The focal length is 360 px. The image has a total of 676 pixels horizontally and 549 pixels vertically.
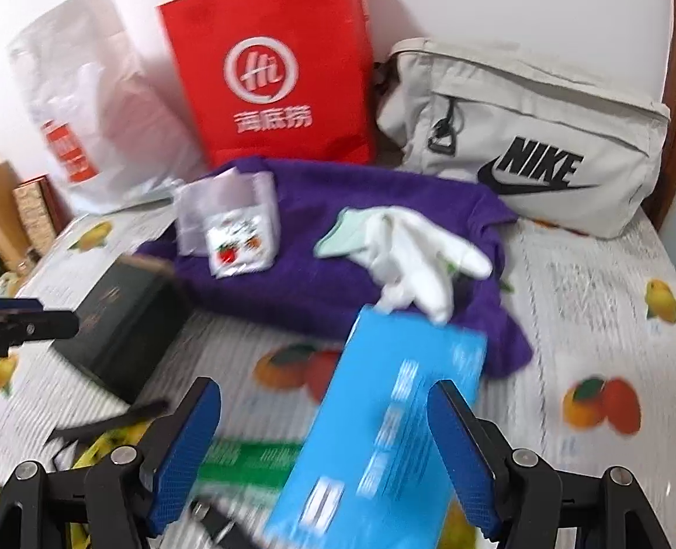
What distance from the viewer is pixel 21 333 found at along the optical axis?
13.3 cm

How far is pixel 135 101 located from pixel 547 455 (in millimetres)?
566

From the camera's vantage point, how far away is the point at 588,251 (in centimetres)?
33.5

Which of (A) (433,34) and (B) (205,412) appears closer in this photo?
(B) (205,412)

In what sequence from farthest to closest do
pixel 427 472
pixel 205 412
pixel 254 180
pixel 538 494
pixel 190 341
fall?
pixel 254 180 → pixel 190 341 → pixel 427 472 → pixel 205 412 → pixel 538 494

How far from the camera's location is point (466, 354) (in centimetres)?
20.4

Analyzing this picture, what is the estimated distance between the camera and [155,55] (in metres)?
0.447

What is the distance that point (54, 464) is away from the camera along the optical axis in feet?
0.697

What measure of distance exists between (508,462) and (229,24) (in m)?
0.439

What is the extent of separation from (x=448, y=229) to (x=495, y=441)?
0.302 meters

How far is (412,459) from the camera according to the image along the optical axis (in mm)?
164

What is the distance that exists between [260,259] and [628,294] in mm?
386

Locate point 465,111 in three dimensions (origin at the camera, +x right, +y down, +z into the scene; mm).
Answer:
(133, -170, 330)

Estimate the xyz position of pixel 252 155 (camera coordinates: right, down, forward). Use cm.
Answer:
(-11.1, -15.8, 44.8)

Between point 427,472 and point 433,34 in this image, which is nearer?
point 427,472

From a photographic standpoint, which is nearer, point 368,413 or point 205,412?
point 205,412

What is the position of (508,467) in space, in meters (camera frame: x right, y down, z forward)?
(0.041, 0.045, 0.069)

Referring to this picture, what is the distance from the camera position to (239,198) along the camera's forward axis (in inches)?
13.38

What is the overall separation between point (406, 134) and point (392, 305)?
23.3cm

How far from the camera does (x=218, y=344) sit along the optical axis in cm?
29.7

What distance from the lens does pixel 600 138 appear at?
0.287 meters

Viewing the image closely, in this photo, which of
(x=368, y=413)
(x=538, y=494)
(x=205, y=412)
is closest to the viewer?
(x=538, y=494)

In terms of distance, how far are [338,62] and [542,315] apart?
0.329 m
